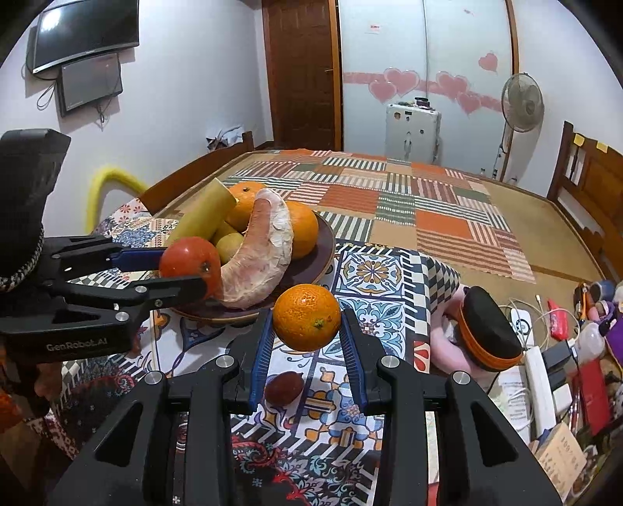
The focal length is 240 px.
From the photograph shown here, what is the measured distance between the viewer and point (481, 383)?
263 millimetres

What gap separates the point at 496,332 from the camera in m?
0.234

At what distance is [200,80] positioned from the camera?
1.435 metres

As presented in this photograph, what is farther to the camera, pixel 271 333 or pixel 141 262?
pixel 141 262

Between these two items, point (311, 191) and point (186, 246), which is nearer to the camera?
point (186, 246)

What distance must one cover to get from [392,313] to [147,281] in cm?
18.6

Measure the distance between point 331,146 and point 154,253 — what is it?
2.677m

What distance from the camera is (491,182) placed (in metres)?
0.929

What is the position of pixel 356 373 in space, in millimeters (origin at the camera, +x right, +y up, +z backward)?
(19, -41, -78)

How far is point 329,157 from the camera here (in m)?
1.122

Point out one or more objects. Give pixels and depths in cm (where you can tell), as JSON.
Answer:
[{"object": "orange-trimmed case", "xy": [486, 327], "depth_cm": 25.1}, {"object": "orange", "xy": [307, 317], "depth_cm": 10.7}, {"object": "power strip", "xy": [539, 373]}, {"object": "plate", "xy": [325, 249], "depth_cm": 23.3}]

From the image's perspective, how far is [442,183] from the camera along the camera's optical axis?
0.874 metres

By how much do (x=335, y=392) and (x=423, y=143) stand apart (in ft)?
5.477

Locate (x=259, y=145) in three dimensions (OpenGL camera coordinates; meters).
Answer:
(-0.528, 1.338, -2.601)

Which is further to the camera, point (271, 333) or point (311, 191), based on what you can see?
point (311, 191)

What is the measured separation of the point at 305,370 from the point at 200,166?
1069mm

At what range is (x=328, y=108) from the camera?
2.229 metres

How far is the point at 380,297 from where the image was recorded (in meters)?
0.210
